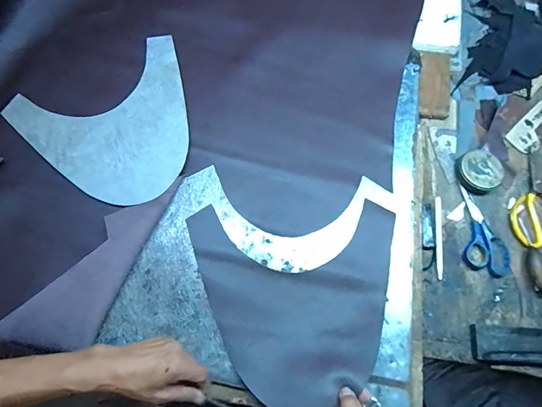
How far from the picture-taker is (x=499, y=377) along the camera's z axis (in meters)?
1.135

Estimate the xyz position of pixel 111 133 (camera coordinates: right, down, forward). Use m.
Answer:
(-0.287, -0.126, 0.619)

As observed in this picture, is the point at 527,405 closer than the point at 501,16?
No

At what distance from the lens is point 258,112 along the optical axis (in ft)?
2.166

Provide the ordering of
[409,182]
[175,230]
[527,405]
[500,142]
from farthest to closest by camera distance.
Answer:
[527,405], [500,142], [409,182], [175,230]

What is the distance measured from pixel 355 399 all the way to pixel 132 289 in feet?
1.165

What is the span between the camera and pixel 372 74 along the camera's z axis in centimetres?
70.8

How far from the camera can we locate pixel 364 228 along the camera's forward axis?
607 millimetres

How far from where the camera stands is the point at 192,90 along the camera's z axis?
65.3cm

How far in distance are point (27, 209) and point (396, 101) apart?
68.7 centimetres

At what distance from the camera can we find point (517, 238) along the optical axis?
64.7 cm

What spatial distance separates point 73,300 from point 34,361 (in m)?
0.138

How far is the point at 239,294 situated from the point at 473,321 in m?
0.373

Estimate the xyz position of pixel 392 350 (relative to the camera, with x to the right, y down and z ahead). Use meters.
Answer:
(0.177, 0.214, 0.538)

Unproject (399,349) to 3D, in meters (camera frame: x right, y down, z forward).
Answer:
(0.186, 0.214, 0.540)

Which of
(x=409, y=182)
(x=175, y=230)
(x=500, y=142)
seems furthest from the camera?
(x=500, y=142)

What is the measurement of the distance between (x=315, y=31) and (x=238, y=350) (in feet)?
1.994

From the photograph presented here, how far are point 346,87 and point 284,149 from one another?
17.9 cm

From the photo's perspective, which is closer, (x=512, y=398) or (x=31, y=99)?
(x=31, y=99)

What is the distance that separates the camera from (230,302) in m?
0.553

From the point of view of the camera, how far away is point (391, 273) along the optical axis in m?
0.581

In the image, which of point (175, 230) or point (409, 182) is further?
point (409, 182)

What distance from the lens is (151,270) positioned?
1.840 feet
